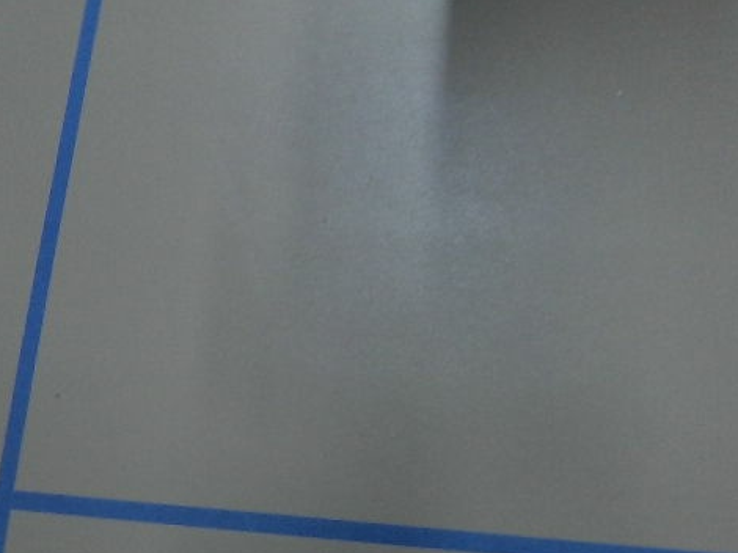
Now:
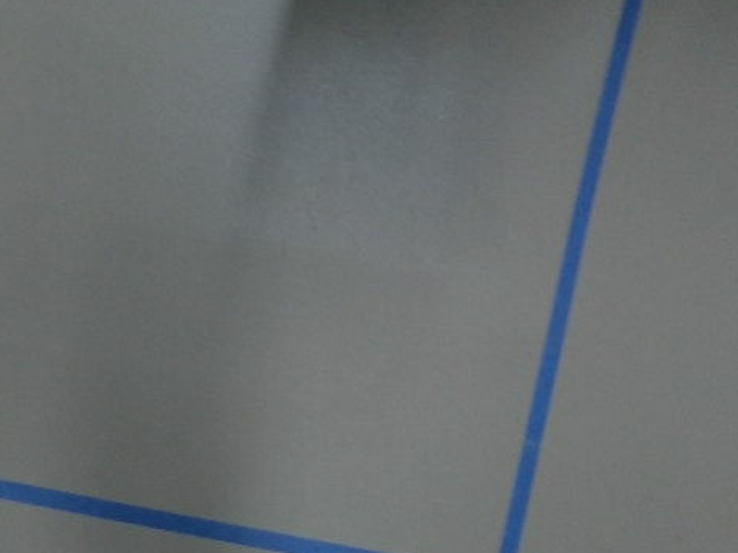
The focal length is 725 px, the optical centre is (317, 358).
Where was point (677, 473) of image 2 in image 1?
out of view
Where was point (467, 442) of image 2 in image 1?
out of view
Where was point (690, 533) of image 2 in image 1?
out of view
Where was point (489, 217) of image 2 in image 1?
out of view
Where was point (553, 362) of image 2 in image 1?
out of view
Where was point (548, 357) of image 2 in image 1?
out of view
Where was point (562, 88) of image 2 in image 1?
out of view
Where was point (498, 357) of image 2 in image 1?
out of view
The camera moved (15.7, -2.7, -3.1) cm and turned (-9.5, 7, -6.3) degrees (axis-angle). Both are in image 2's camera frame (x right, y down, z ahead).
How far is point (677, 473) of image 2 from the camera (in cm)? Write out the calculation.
Match in image 1: out of view, so can't triangulate
Depth by eye ~ 40.8 cm
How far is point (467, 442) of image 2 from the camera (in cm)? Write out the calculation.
Match in image 1: out of view, so can't triangulate
Depth by eye ~ 40.4 cm
